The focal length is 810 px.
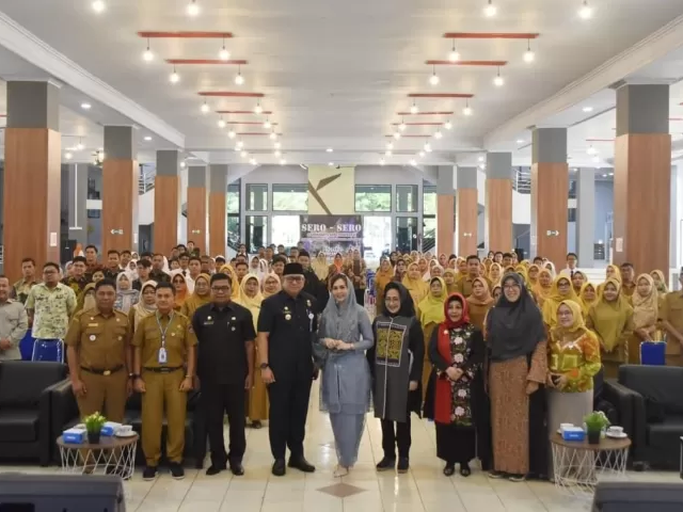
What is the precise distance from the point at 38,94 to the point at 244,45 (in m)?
3.22

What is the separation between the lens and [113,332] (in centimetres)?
606

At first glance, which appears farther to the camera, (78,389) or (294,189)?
(294,189)

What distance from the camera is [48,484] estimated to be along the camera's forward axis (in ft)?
7.41

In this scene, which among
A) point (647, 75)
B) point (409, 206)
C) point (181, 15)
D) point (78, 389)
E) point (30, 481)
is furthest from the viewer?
point (409, 206)

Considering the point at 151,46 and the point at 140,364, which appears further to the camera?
the point at 151,46

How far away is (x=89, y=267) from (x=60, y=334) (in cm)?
301

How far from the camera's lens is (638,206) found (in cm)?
1225

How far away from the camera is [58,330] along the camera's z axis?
811 centimetres

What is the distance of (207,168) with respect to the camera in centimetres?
2935

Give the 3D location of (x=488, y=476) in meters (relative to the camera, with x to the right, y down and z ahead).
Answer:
(1.12, 1.68, 6.20)

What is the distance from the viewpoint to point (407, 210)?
3889 centimetres

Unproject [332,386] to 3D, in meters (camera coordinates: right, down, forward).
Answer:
(-0.07, 0.98, 6.07)

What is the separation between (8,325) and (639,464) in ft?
18.5

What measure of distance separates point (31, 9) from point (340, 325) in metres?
6.04

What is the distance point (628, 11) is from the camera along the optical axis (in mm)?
9612

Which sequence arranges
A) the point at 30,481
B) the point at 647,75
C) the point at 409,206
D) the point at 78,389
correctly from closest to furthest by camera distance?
the point at 30,481
the point at 78,389
the point at 647,75
the point at 409,206

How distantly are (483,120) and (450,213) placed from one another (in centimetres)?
1141

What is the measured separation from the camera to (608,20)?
10.1 metres

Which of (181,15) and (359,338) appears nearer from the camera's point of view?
(359,338)

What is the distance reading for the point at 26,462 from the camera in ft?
20.8

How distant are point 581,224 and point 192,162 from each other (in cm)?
1511

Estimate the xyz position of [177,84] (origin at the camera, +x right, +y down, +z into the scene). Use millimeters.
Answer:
(-2959, -3093, 14615)
